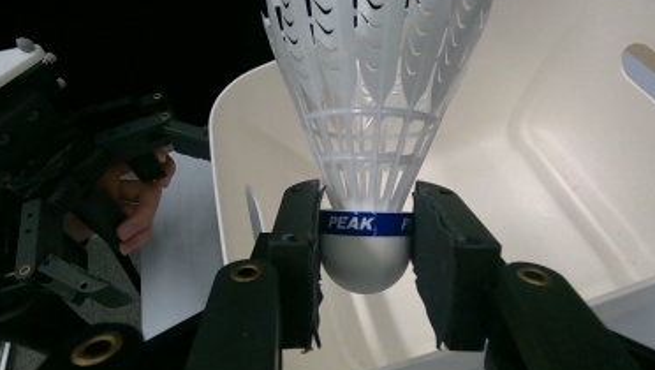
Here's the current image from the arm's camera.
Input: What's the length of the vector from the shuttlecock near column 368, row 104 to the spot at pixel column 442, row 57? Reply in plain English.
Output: Straight line: 1.8cm.
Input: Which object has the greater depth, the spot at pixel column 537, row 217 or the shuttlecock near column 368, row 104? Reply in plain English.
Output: The more distant is the spot at pixel column 537, row 217.
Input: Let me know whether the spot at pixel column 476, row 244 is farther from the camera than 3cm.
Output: Yes
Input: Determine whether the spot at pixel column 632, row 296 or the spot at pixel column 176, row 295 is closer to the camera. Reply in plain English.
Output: That would be the spot at pixel column 632, row 296.
